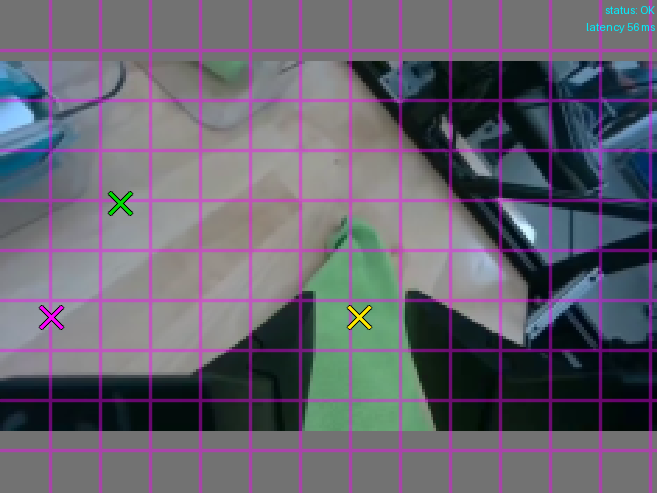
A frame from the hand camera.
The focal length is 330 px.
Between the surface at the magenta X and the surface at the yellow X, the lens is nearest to the surface at the magenta X.
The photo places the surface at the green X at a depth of 246mm.
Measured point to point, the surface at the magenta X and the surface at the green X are 90mm apart.
